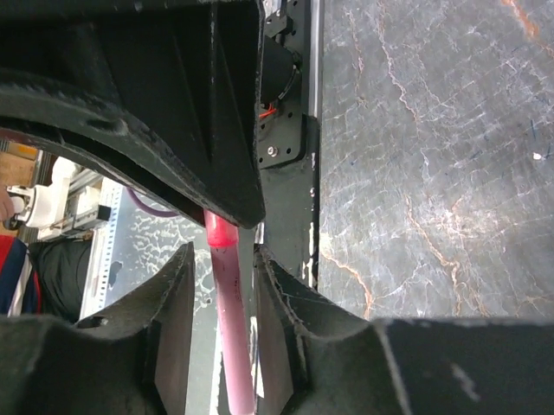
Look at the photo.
[INFO] hand lateral shift for the pink pen near (221, 231) (millimetres): 1 left
